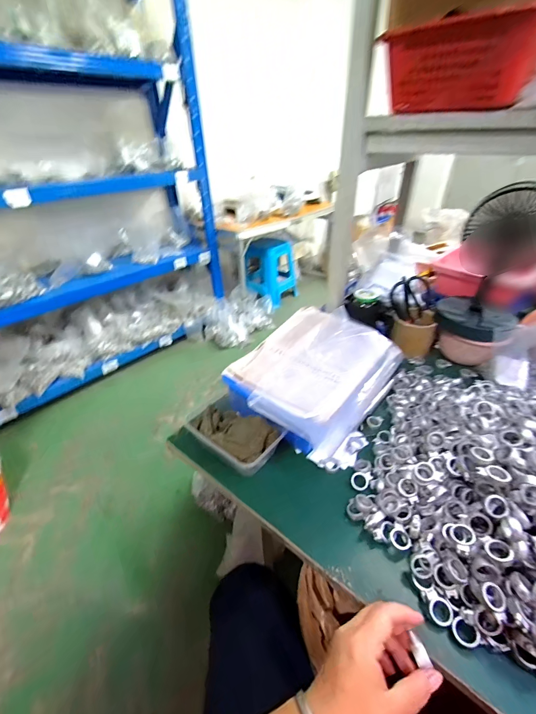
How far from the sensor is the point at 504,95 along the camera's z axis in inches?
16.81

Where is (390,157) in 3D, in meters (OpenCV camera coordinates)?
(0.264, -0.432, 0.679)

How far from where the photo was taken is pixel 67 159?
168.3cm

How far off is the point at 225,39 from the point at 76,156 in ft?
3.978

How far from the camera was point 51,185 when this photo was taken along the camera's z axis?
157.9cm

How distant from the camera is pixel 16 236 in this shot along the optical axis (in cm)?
158.6

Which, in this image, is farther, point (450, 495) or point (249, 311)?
point (249, 311)

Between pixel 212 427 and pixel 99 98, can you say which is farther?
pixel 99 98

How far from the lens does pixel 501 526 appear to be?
356mm

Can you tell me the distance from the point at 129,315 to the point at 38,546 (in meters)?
1.241

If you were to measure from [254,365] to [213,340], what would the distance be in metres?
1.597

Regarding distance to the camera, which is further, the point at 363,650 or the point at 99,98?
the point at 99,98

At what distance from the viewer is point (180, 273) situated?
2.221 metres

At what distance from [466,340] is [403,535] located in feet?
1.465

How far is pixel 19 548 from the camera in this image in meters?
1.120

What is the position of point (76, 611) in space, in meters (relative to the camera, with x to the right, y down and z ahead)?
(-0.578, 0.769, 0.947)

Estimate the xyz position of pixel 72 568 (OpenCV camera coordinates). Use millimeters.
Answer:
(-641, 694, 1027)

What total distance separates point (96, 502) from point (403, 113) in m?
1.533

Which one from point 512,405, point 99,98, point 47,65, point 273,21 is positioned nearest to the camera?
point 512,405

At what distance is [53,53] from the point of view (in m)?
1.231

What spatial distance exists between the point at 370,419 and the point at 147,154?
6.315ft

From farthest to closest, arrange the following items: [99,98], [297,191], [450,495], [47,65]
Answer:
1. [297,191]
2. [99,98]
3. [47,65]
4. [450,495]

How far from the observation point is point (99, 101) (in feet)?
5.309
